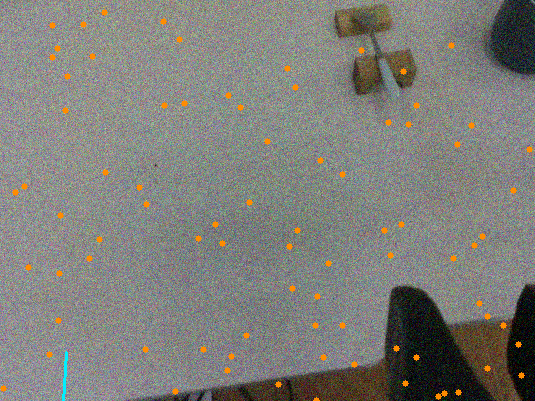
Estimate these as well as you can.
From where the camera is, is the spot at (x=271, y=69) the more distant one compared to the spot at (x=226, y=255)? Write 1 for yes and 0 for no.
1

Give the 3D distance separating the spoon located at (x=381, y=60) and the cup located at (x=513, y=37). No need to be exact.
Approximately 14 cm

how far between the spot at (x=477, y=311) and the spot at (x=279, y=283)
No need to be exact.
Approximately 18 cm

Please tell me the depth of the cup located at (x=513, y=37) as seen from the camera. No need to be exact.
Approximately 56 cm

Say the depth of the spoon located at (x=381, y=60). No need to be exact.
Approximately 56 cm

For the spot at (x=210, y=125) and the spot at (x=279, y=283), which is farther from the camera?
The spot at (x=210, y=125)

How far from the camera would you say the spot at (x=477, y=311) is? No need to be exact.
Approximately 47 cm

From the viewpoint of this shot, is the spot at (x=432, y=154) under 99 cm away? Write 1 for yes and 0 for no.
1

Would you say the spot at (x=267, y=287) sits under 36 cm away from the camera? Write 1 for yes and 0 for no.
0

